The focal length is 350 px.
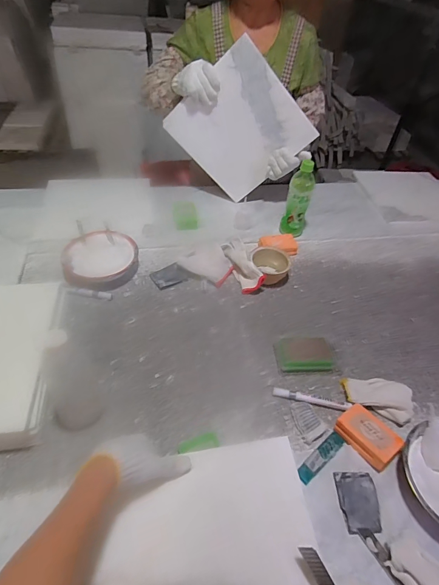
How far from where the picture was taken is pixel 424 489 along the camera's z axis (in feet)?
1.65

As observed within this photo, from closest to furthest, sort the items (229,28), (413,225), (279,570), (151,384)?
(279,570) → (151,384) → (229,28) → (413,225)

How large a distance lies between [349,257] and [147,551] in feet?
2.61

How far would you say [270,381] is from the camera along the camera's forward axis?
66.6 centimetres

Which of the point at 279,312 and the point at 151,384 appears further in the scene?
the point at 279,312

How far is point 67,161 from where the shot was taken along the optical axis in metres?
2.50

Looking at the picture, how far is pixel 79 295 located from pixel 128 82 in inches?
84.39

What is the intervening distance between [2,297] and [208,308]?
1.357ft

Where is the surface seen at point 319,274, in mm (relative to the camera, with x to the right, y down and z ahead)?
(251, -45, 874)

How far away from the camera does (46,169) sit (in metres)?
2.53

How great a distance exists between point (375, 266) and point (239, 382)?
535 millimetres

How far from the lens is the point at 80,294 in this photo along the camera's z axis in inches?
29.14

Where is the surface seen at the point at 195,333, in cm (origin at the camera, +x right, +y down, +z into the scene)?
(-4.9, 8.4, 72.6)

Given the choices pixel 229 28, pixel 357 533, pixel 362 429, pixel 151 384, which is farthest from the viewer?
pixel 229 28

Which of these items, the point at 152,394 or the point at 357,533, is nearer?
the point at 357,533

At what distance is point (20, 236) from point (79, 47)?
187.2 centimetres

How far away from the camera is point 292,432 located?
1.928 feet

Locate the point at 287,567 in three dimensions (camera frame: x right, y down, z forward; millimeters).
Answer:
(86, 346, 445)

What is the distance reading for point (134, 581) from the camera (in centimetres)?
41.6

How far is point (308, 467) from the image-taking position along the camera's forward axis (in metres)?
0.55

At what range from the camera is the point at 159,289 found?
2.640 ft

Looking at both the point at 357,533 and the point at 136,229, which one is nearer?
the point at 357,533

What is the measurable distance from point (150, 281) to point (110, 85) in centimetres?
207.4
